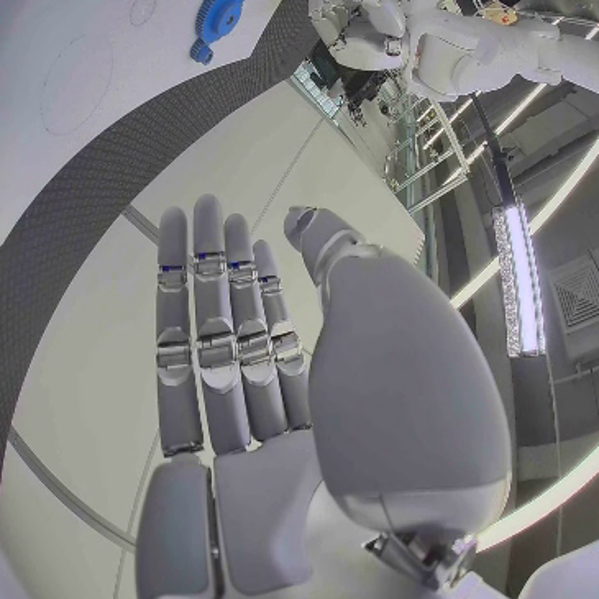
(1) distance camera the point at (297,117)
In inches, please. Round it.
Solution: Approximately 48 in.
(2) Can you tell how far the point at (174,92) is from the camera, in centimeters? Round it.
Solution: Approximately 22 cm.
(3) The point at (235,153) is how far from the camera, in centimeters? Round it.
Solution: Approximately 108 cm.
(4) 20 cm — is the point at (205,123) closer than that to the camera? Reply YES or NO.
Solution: NO.
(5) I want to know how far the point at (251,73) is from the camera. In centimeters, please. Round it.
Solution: Approximately 37 cm.
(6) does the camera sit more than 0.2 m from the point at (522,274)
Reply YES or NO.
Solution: YES.
